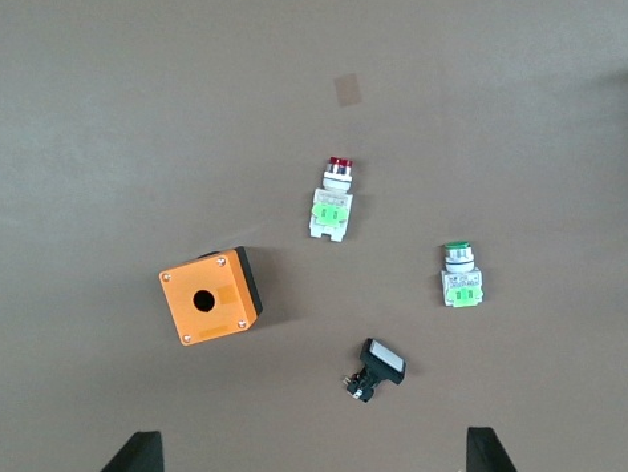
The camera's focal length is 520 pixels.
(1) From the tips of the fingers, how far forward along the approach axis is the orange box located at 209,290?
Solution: 12.9in
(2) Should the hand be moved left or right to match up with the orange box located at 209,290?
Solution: left
